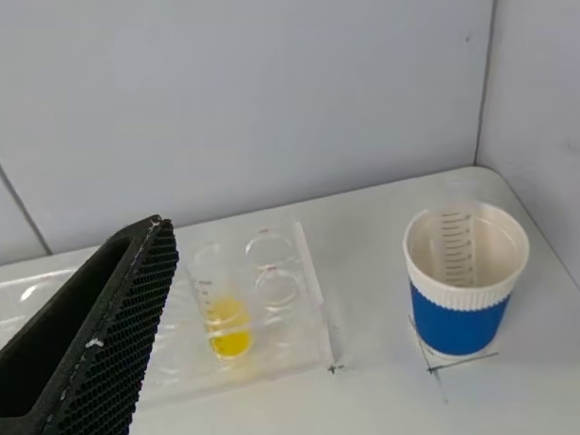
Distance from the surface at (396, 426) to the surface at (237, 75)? 0.280 metres.
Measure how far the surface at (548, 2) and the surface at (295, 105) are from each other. 0.204 metres.
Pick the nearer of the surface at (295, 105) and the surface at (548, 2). The surface at (548, 2).
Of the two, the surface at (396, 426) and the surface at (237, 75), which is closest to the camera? The surface at (396, 426).
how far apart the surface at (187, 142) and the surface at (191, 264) 0.098 metres.
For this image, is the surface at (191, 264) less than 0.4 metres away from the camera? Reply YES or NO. NO.
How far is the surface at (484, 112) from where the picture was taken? 0.551 metres.
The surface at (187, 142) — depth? 0.508 metres.
